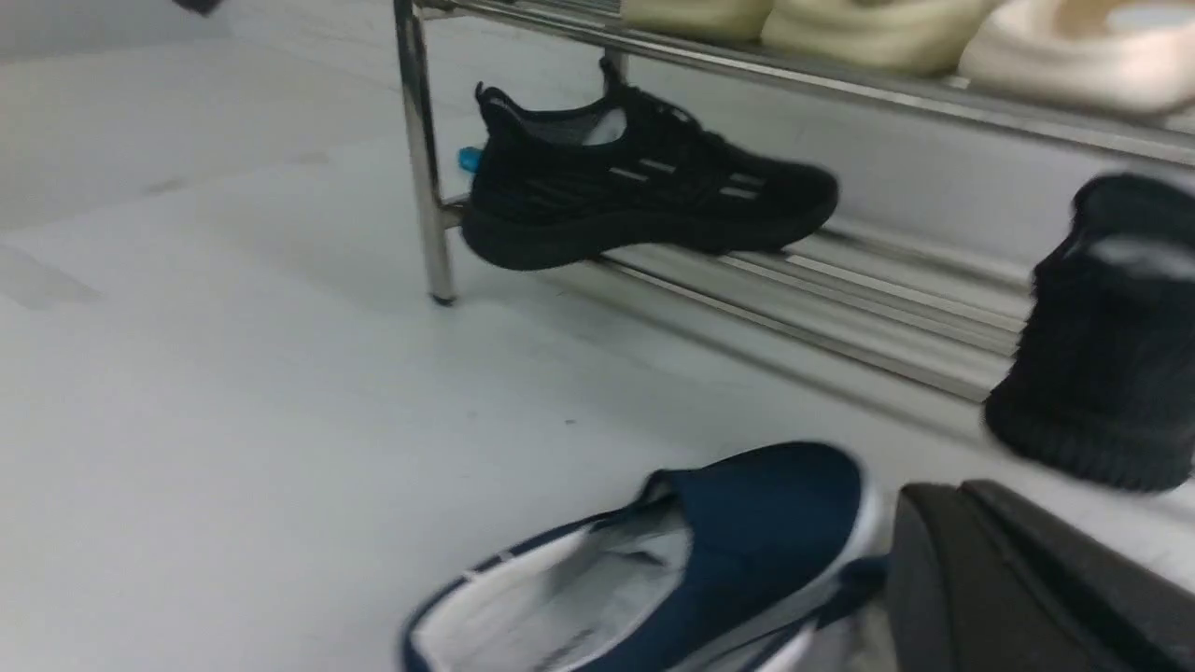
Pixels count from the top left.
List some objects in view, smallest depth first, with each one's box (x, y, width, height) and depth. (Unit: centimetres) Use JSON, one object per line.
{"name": "navy blue slip-on shoe", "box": [401, 442, 482, 230], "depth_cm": 34.1}
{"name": "black shoe", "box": [985, 175, 210, 316], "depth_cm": 36.1}
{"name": "beige shoe", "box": [960, 0, 235, 114], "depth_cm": 36.6}
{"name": "black sneaker", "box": [461, 60, 377, 210], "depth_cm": 58.3}
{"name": "metal shoe rack", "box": [395, 0, 800, 405], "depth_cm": 59.3}

